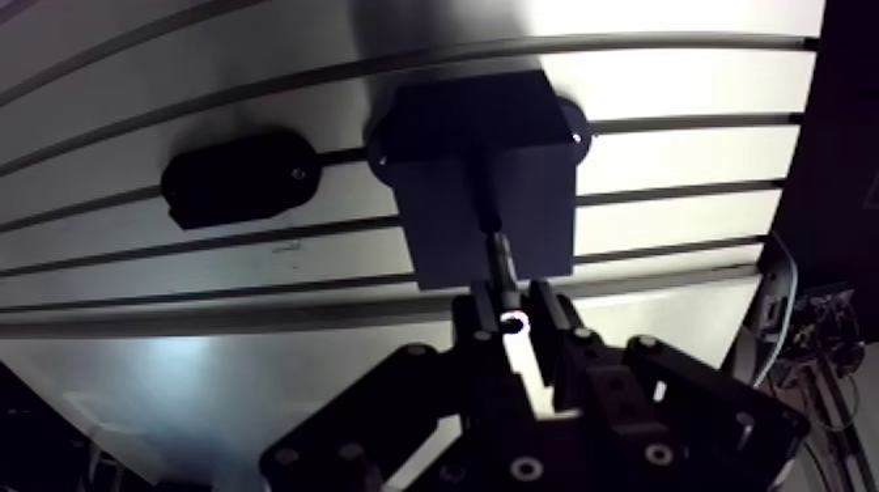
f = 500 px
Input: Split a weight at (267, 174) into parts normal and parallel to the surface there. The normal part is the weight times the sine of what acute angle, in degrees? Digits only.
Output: 70
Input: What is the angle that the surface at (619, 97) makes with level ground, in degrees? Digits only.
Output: 0
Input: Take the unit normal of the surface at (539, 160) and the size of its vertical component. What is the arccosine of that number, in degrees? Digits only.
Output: 1
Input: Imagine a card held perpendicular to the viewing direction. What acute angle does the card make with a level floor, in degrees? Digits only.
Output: 41
